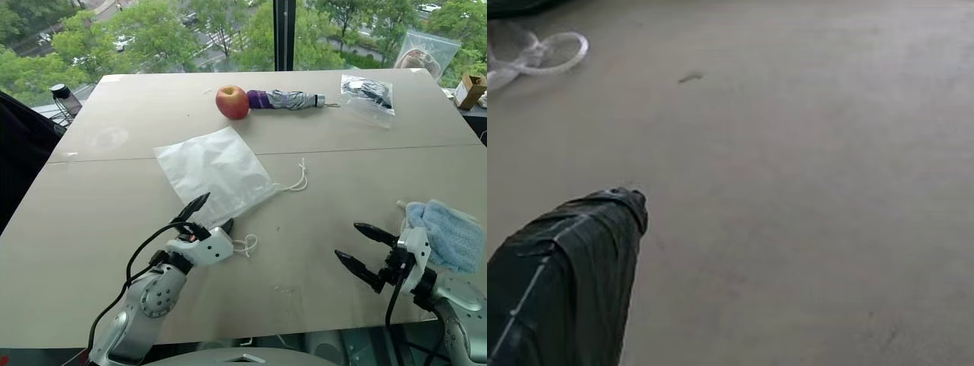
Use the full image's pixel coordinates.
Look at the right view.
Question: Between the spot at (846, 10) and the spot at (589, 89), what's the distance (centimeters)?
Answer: 10.7 centimeters.

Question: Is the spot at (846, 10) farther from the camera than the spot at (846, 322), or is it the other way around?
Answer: The spot at (846, 10).

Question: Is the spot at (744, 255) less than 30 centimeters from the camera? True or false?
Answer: True.

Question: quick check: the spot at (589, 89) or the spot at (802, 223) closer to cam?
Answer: The spot at (802, 223).

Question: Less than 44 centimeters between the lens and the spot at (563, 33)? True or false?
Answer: True.

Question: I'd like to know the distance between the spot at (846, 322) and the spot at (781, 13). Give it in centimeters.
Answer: 15.0 centimeters.

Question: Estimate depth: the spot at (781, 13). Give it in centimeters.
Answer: 26.5 centimeters.

